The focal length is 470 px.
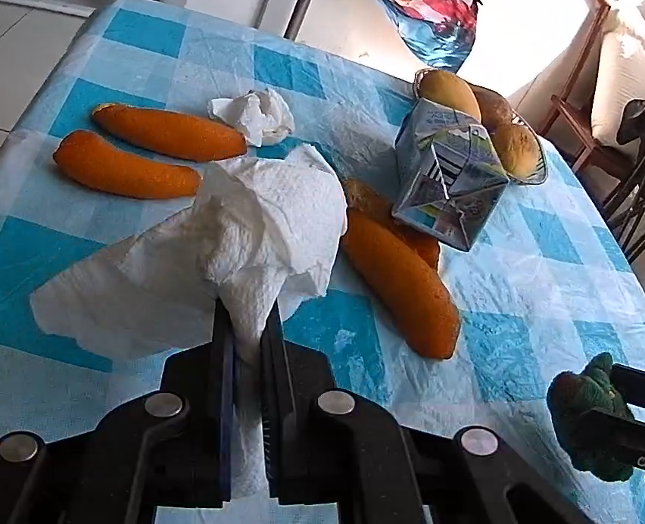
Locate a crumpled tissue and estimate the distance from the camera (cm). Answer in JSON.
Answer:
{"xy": [255, 116], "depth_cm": 24.4}

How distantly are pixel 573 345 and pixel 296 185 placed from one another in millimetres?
239

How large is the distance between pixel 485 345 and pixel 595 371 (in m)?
0.063

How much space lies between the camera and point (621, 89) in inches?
43.82

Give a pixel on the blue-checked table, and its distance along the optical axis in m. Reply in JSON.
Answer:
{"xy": [543, 279], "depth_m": 0.300}

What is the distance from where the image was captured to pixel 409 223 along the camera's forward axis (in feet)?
0.705

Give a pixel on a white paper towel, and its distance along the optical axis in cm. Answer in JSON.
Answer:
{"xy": [270, 226], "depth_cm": 10.9}

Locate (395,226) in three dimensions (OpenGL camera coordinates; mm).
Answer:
(37, 17, -231)

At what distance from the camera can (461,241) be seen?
0.709 ft

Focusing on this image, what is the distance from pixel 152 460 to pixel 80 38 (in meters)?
0.284

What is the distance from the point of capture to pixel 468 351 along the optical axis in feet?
0.745

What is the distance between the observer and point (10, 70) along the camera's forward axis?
81.1cm

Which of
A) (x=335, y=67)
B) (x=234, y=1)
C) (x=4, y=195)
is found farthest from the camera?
(x=234, y=1)

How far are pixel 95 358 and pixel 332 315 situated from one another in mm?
101

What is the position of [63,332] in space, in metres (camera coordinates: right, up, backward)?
(-0.078, -0.024, -0.127)

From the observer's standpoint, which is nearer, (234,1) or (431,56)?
(234,1)

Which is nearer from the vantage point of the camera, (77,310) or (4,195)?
(77,310)

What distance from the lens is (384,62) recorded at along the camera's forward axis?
126.1 centimetres

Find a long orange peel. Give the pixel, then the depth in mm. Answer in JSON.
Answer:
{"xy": [399, 279], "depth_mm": 213}

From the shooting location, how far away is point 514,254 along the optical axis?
30.5 cm

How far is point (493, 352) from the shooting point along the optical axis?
0.234m
